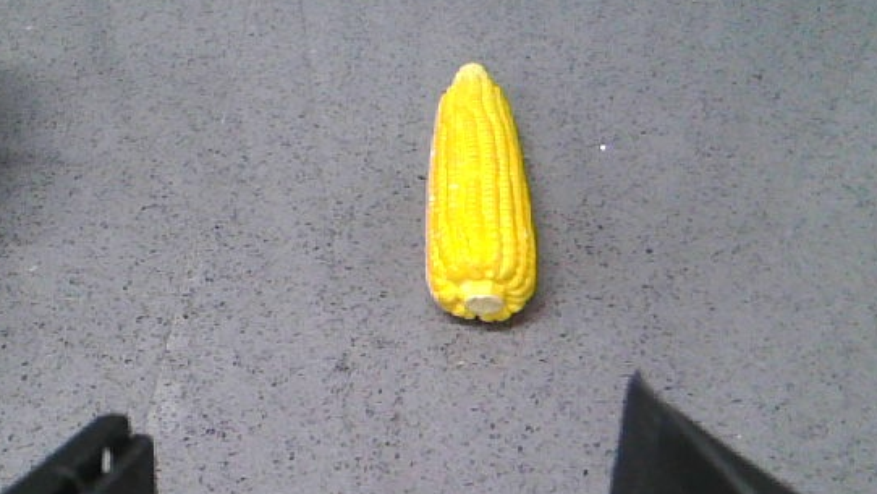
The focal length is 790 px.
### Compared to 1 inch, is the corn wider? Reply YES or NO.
YES

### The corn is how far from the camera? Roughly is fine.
14 inches

